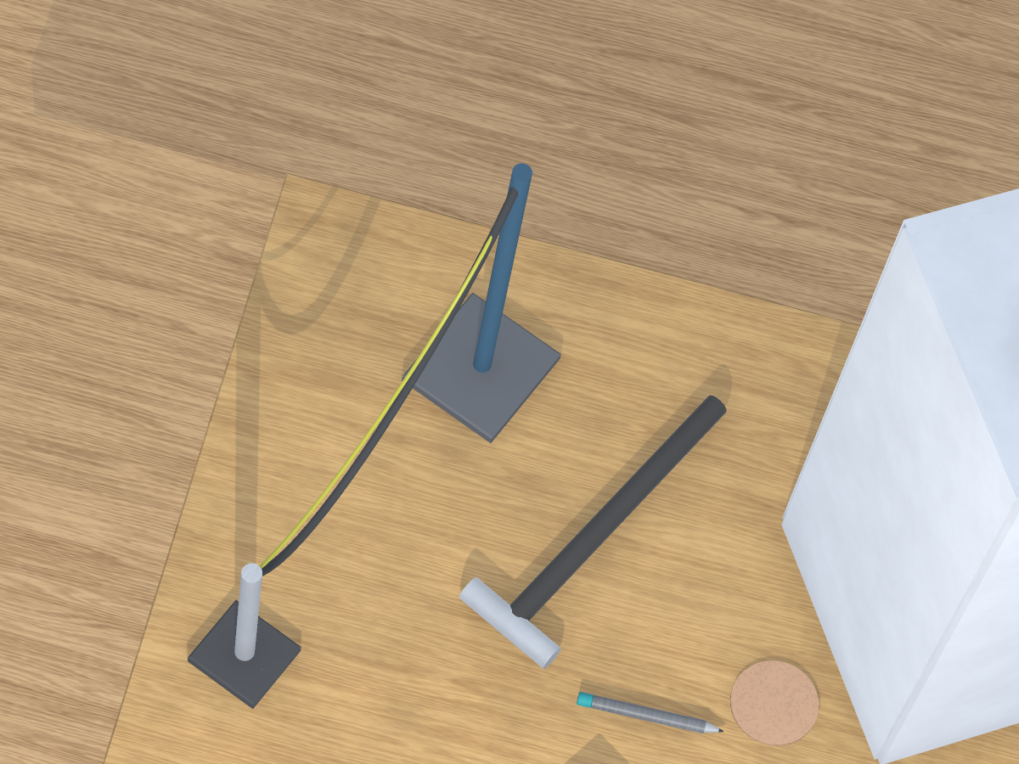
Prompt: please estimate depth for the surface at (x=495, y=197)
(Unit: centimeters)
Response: around 502 cm

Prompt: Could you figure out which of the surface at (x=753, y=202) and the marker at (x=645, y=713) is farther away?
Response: the surface at (x=753, y=202)

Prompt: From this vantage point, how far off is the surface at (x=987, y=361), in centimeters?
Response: around 329 cm

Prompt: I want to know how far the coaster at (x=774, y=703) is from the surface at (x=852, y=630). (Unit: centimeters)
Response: around 12 cm

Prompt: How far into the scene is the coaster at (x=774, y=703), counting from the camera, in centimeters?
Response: around 385 cm

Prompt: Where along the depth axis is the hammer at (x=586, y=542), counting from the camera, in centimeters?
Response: around 388 cm

